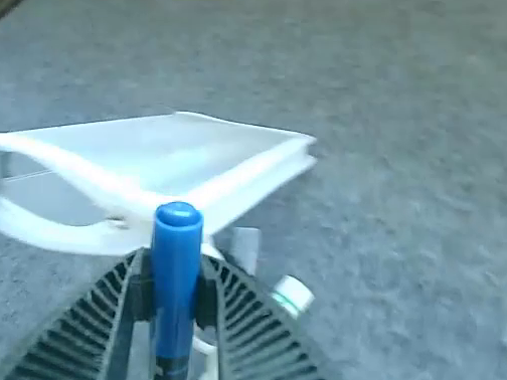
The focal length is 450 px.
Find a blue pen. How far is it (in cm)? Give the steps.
Position in the image: (175, 248)
Edge pixels: (155, 309), (195, 312)
Apparent span = sqrt((195 - 155)^2 + (312 - 309)^2) = 40 px
Real span: about 1.1 cm
Distance = focal length * real span / apparent span = 450 * 1.1 / 40 = 12.4 cm
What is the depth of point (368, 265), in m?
0.28
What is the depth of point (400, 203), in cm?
30.3
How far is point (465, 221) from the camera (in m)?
0.28
